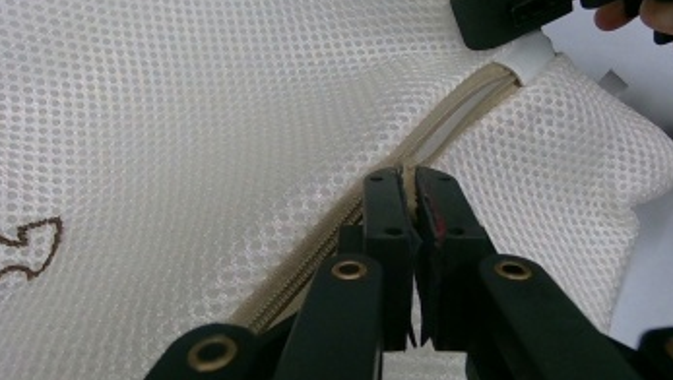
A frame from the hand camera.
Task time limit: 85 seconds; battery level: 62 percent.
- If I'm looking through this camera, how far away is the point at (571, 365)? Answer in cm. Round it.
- 5 cm.
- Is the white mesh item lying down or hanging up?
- Lying down
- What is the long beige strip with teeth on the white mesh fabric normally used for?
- Opening and closing the fabric
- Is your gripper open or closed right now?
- Nearly closed
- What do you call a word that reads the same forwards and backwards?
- A word that reads the same in both directions is called a palindrome.
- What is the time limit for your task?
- 85 seconds
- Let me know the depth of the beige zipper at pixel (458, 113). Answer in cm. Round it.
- 15 cm.
